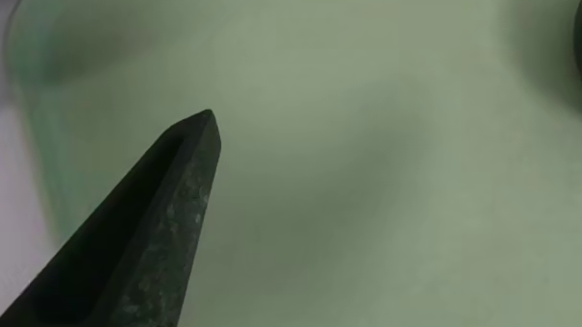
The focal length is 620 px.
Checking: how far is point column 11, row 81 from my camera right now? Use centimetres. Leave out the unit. 27.4
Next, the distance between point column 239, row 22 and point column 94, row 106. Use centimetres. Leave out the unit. 6.7
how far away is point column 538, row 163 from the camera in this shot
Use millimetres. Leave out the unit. 231
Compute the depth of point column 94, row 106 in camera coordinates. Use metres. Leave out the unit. 0.266
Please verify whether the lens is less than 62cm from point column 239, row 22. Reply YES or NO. YES
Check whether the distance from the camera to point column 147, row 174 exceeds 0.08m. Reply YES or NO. YES
